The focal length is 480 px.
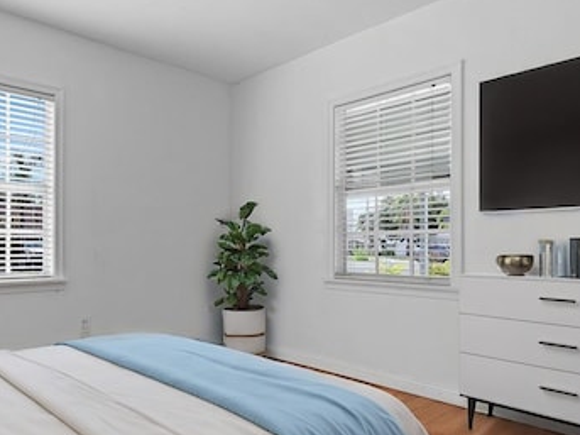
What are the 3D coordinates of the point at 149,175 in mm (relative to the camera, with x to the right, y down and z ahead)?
(-1274, -380, 4170)

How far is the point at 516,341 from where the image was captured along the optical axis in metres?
2.81

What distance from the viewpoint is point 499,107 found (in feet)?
11.0

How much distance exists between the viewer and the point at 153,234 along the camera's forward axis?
4168 mm

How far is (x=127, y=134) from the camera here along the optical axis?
4.02 m

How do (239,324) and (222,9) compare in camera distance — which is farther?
(239,324)

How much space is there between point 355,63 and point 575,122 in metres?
1.61

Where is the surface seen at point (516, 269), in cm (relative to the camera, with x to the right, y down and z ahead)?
(123, 30, 298)

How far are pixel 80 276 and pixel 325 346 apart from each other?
213cm

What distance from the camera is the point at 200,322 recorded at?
4547 mm

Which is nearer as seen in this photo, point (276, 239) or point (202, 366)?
point (202, 366)

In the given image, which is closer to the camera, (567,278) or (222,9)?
(567,278)

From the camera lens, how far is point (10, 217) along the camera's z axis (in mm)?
3278

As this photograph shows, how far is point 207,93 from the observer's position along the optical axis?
187 inches

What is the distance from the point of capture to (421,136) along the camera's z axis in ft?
12.4

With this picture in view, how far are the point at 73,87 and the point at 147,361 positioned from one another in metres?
2.72

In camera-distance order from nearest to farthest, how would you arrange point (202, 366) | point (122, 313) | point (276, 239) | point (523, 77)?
point (202, 366) < point (523, 77) < point (122, 313) < point (276, 239)

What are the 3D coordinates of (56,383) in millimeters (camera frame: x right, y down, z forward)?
(-820, 583, 1540)

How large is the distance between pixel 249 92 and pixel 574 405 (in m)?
3.58

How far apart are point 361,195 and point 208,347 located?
7.64 feet

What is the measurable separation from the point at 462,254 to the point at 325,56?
1.98 meters

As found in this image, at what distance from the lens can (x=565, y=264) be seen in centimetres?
286

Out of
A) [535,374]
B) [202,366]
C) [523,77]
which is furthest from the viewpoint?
[523,77]
